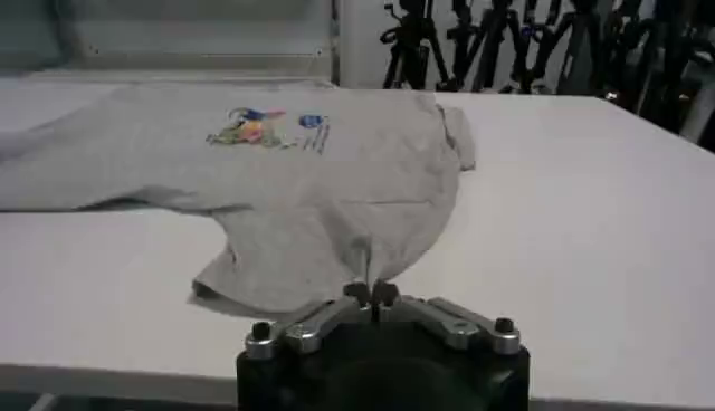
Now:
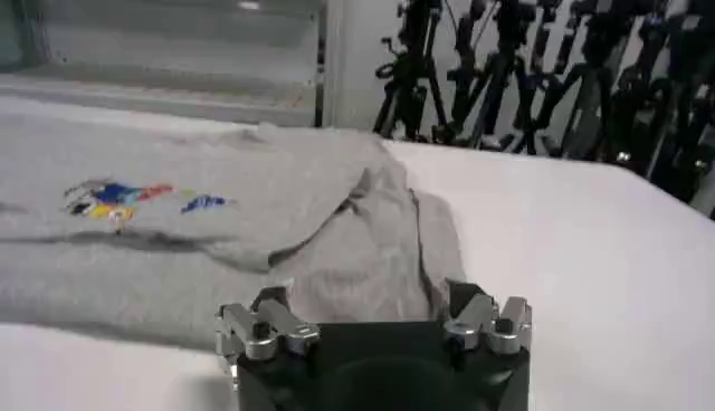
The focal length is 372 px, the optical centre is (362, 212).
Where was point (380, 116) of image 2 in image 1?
[387, 78]
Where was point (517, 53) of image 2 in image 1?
[510, 7]
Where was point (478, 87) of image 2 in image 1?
[476, 43]
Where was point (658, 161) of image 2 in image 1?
[646, 98]
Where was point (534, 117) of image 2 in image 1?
[530, 68]
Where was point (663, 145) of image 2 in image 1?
[650, 83]
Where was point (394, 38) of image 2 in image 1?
[396, 4]
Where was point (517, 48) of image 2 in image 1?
[510, 3]
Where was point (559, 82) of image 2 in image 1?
[551, 32]
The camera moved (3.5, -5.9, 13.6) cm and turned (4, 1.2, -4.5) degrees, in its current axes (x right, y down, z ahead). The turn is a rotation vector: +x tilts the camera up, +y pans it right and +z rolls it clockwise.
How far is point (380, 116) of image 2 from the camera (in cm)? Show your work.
Same point in image 1: (387, 78)
Lens distortion: small
With the camera's turn undone = (387, 78) rotated by (-4, -1.2, 4.5) degrees = (388, 109)
Parallax in x = 388 - 380 = 8 px, too small to triangulate
Estimated depth ≈ 118.0 cm
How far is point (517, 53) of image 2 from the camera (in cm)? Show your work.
Same point in image 1: (510, 7)
Lens distortion: small
With the camera's turn undone = (510, 7) rotated by (-4, -1.2, 4.5) degrees = (510, 52)
Parallax in x = 510 - 517 = -7 px, too small to triangulate
Estimated depth ≈ 103.0 cm
